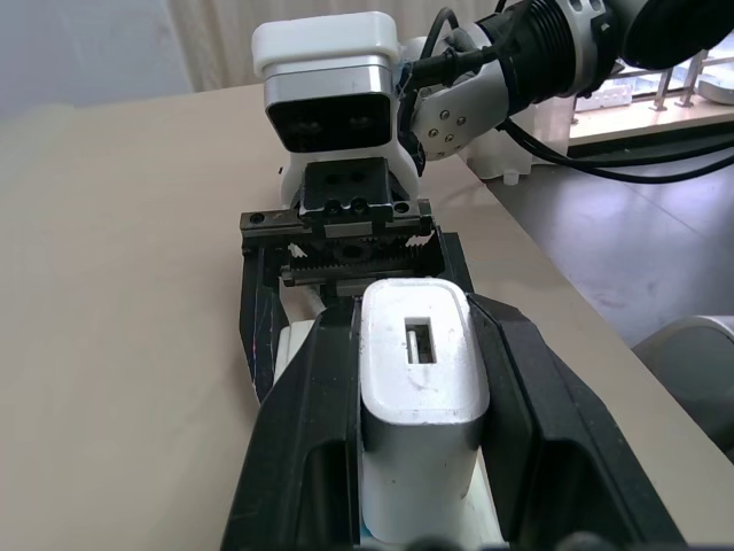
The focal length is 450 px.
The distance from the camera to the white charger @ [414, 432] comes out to 74 mm.
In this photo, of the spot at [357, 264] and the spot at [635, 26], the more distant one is the spot at [635, 26].
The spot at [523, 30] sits 244 mm from the camera.
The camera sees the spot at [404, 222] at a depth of 181 mm.
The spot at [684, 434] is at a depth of 159 mm.
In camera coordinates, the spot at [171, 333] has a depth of 224 mm.
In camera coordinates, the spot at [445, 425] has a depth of 73 mm.
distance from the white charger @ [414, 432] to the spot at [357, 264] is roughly 128 mm
